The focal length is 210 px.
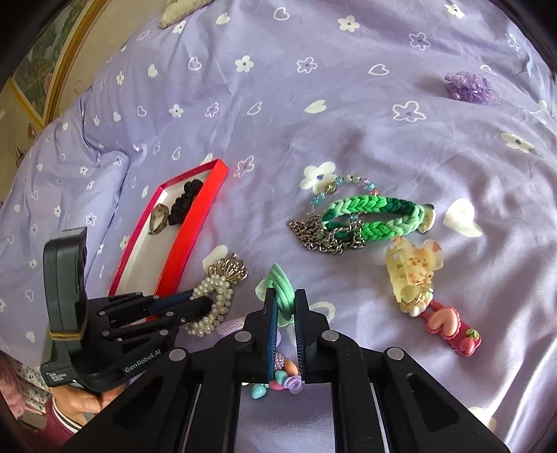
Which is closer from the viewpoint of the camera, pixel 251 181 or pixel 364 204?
pixel 364 204

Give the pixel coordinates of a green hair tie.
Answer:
[280,282]

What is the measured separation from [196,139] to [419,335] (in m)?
0.537

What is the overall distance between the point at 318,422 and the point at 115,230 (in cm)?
69.1

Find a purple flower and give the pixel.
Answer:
[470, 87]

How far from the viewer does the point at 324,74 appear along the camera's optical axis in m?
0.307

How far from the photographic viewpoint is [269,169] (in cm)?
26.6

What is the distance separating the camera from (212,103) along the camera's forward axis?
432mm

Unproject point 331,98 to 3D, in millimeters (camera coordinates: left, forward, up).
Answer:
(-75, 273, 216)

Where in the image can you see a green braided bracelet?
(376,216)

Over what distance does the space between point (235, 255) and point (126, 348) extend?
0.140 meters

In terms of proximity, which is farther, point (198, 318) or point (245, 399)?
point (198, 318)

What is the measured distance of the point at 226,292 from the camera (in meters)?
0.189

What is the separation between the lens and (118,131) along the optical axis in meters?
0.523

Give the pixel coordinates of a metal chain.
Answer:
(313, 237)

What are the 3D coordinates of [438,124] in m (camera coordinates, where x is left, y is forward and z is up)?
(-0.172, 0.165, 0.127)

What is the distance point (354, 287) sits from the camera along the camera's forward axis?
0.140m

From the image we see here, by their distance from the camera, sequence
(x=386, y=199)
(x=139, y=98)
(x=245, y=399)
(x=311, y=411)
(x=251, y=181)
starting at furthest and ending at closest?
(x=139, y=98)
(x=251, y=181)
(x=386, y=199)
(x=245, y=399)
(x=311, y=411)

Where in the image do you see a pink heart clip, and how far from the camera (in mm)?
(449, 328), 86 mm

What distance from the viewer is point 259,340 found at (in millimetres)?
77

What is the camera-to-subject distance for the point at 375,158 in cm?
18.3

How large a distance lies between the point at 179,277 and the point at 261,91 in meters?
0.386
